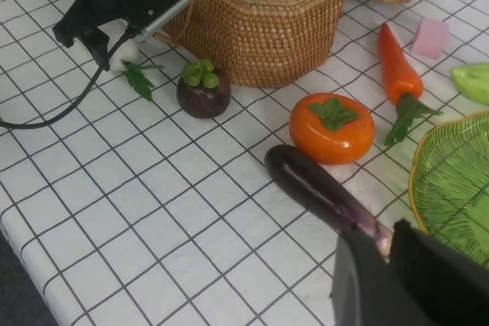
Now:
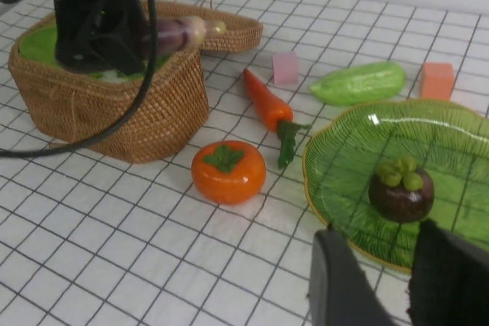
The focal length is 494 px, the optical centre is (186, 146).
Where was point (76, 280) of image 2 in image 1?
[140, 175]
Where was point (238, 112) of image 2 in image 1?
[359, 67]
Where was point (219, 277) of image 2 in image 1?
[282, 229]
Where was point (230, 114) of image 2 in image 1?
[349, 67]
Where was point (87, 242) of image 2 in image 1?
[161, 143]
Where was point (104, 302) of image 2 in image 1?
[161, 207]
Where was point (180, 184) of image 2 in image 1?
[272, 121]
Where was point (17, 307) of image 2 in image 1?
[77, 179]
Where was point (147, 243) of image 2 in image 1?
[219, 167]
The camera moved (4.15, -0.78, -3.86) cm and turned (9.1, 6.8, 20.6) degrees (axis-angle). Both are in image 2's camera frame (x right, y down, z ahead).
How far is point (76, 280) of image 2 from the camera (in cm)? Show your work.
In image 1: (140, 175)
Lens distortion: small
Without the rotation = (140, 175) rotated by (-9.1, -6.8, -20.6) degrees = (107, 281)
Disparity in x = 107 - 76 = 31 px
Pixels from centre = 107 - 186 = -79 px
Depth = (focal length · move right - pixels from centre · move ahead) / disparity = (494 · 4.15 - (-79) · (-3.86)) / 31 = (2050.1 - 304.94) / 31 = 1745.16 / 31 = 56.3 cm
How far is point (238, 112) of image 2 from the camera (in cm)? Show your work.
In image 1: (359, 67)
Lens distortion: small
Without the rotation = (359, 67) rotated by (-9.1, -6.8, -20.6) degrees = (271, 103)
Disparity in x = 271 - 238 = 33 px
Pixels from centre = 271 - 186 = 85 px
Depth = (focal length · move right - pixels from centre · move ahead) / disparity = (494 · 4.15 - 85 · (-3.86)) / 33 = (2050.1 - (-328.1)) / 33 = 2378.2 / 33 = 72.1 cm
